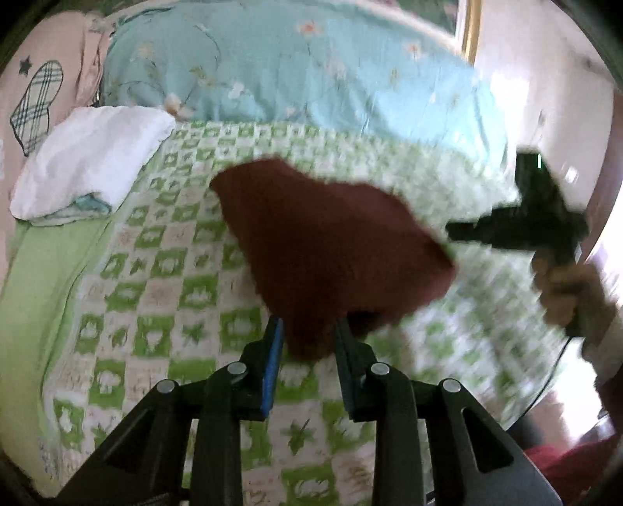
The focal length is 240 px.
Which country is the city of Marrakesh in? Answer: Morocco
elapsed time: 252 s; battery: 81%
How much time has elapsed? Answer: The elapsed time is 252 seconds.
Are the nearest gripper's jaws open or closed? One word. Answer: Open
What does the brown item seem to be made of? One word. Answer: Fabric
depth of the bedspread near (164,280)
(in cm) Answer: 21.8 cm
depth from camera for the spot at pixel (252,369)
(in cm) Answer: 7.6 cm
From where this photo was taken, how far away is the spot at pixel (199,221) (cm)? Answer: 29.3 cm
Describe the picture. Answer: A brown cloth is over a bed with a green and white checkered cover, with black gripper jaws in front and a hand holding a black device on the right.
